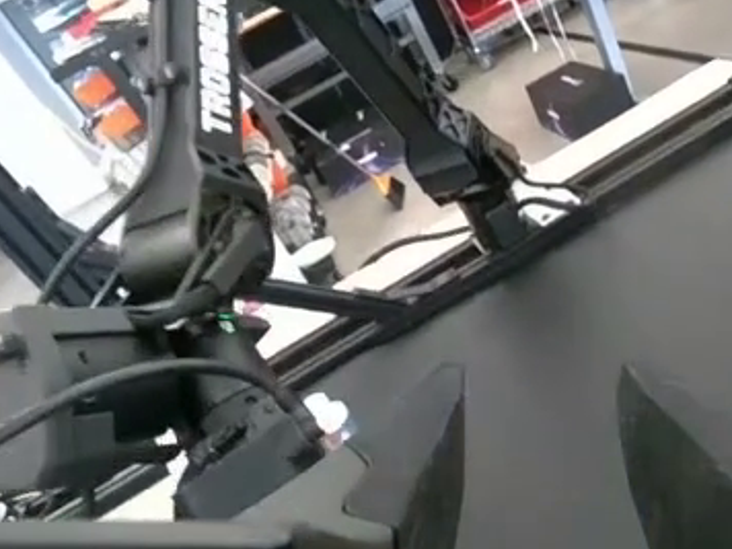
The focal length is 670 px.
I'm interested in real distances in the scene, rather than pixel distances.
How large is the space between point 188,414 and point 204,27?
0.219 meters

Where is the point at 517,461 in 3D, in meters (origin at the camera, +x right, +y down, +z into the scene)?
(0.107, 0.132, 0.459)

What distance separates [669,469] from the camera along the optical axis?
0.078 meters

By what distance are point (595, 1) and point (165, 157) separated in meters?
2.702

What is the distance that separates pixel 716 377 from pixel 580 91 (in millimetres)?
2523

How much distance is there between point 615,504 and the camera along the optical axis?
1.273ft

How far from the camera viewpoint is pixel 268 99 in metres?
3.386

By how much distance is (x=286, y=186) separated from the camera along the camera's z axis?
316.2 cm

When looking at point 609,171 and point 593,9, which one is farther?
point 593,9

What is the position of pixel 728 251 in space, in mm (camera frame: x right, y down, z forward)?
(299, -19, 508)

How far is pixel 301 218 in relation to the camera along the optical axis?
3017mm

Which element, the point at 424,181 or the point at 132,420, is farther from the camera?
the point at 424,181

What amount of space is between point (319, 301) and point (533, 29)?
12.556 feet

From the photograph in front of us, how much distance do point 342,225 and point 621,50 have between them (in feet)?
5.742

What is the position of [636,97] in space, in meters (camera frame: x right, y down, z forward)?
(1.215, -0.799, 2.832)

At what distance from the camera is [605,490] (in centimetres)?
39.9

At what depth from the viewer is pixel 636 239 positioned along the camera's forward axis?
0.590m

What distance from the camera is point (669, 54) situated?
3.014 m

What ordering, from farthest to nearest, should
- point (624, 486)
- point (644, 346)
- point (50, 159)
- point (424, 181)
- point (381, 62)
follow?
point (50, 159)
point (424, 181)
point (381, 62)
point (644, 346)
point (624, 486)

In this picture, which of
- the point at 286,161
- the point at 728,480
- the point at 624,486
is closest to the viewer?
the point at 728,480

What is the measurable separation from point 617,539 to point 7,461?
30.8cm

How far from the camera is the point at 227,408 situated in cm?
31.8

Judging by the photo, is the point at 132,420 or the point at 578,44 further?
the point at 578,44
